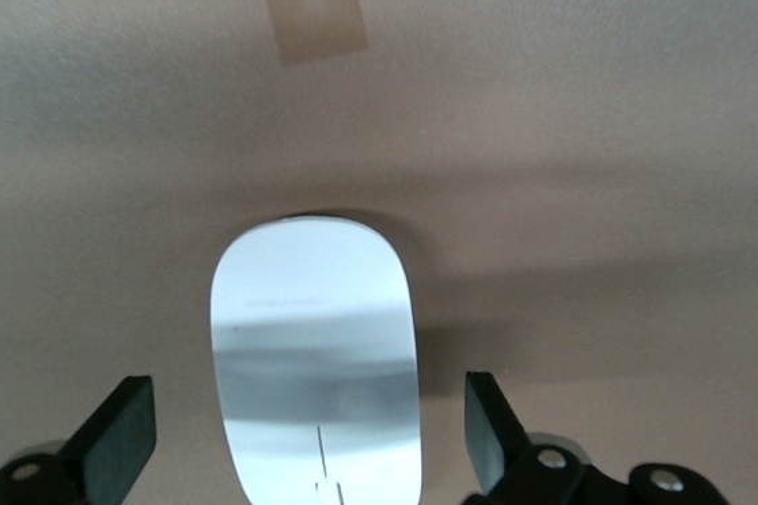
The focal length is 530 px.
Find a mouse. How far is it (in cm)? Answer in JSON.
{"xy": [311, 311], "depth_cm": 15.7}
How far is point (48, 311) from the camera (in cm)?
17.4
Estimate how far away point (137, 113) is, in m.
0.151
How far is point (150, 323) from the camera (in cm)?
17.3
